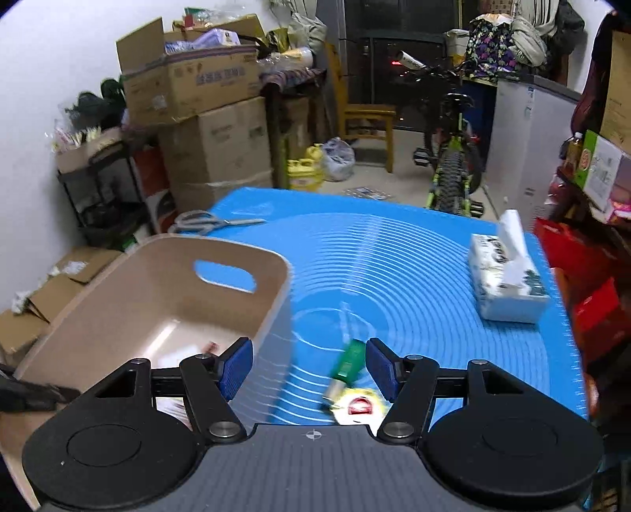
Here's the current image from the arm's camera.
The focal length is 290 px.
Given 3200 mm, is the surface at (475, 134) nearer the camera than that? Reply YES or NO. YES
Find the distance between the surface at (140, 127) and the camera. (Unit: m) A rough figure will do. 0.82 m
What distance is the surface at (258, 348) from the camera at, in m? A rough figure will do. 0.19 m
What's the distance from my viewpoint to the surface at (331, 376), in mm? 283 mm
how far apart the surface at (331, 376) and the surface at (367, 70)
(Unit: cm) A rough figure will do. 312 cm
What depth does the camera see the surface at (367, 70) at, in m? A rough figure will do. 2.43 m
